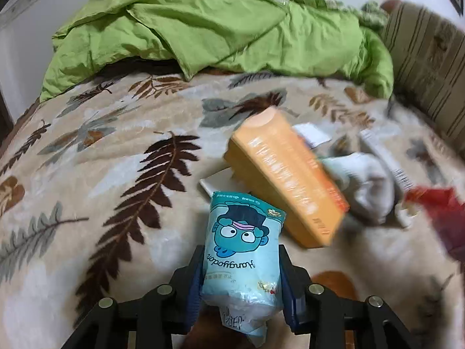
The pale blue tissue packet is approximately 0.037 metres in width.
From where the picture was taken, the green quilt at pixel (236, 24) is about 0.320 metres away.
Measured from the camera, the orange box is 0.136 metres away.
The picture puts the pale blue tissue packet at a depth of 0.091 metres.
